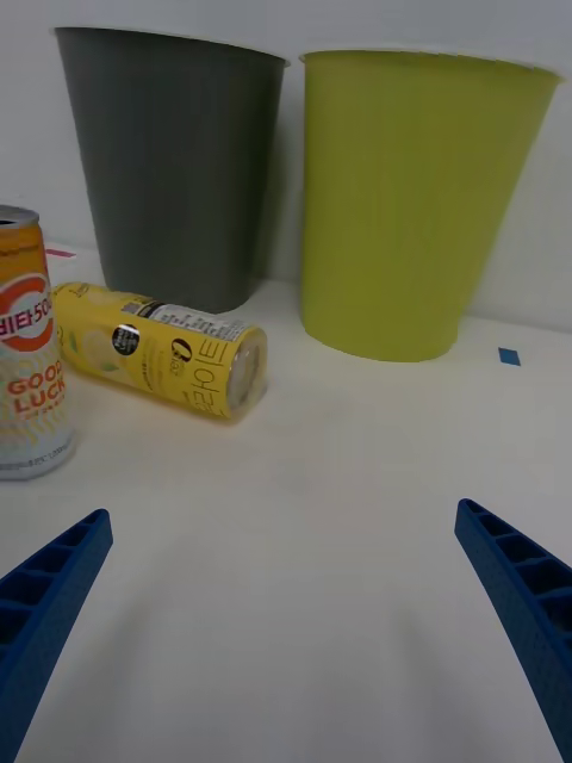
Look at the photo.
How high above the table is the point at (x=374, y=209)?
12.9 centimeters
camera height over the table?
18.5 centimeters
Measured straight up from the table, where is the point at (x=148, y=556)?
0.0 centimeters
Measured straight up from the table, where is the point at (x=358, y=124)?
18.5 centimeters
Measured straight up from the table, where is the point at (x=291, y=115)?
18.7 centimeters
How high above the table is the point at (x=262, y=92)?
20.0 centimeters
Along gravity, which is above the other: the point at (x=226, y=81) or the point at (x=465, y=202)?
The point at (x=226, y=81)
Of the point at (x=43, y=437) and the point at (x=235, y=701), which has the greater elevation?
The point at (x=43, y=437)
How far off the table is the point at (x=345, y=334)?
1.8 centimeters
